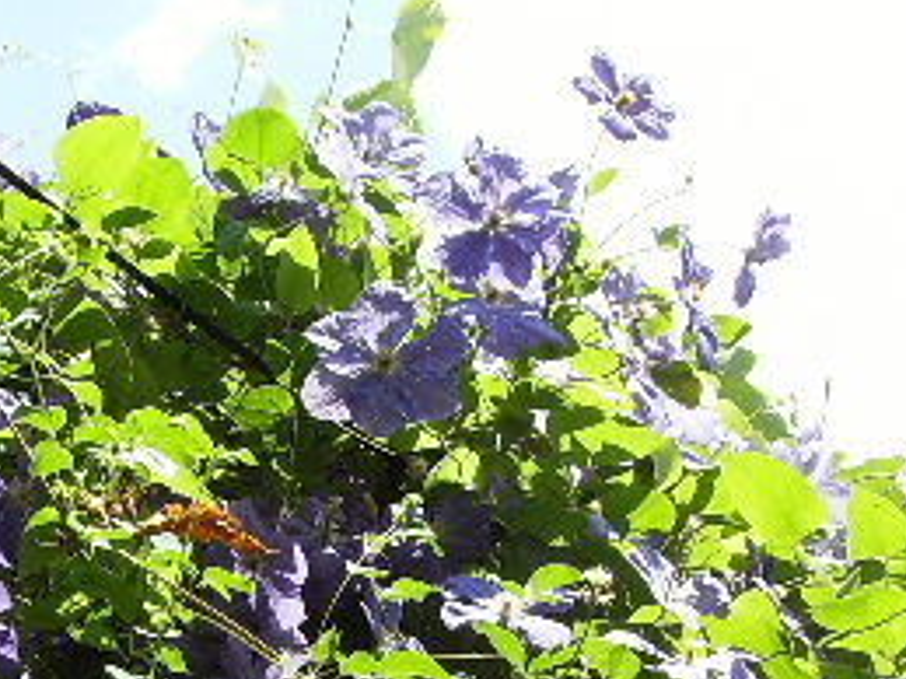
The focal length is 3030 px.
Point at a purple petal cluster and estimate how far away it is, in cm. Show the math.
Position in the image: (383, 365)
Opposite edges: (306, 379), (466, 348)
Size in pixels = √((466 - 306)² + (379 - 348)²) = 163 px
Physical size ≈ 8.9 cm
Distance from the camera = focal length × physical size / size in pixels = 3030 × 8.9 / 163 = 165.4 cm
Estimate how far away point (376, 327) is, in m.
1.634
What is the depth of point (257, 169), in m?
1.773
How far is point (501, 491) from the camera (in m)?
1.717
